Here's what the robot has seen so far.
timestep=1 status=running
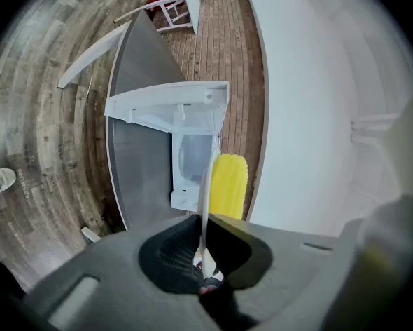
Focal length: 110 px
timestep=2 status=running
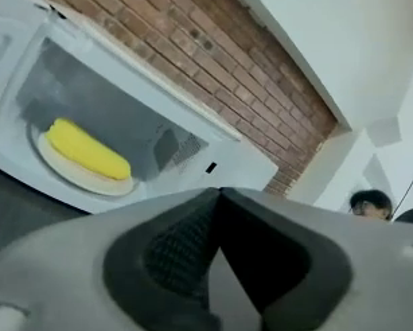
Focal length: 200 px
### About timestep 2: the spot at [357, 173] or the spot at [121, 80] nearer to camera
spot at [121, 80]

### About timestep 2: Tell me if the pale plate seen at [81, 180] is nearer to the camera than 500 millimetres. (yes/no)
yes

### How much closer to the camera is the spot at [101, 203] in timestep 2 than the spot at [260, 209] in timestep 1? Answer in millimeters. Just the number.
639

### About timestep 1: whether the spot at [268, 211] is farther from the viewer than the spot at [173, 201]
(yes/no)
yes

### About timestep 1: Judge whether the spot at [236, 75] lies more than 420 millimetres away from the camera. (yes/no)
yes

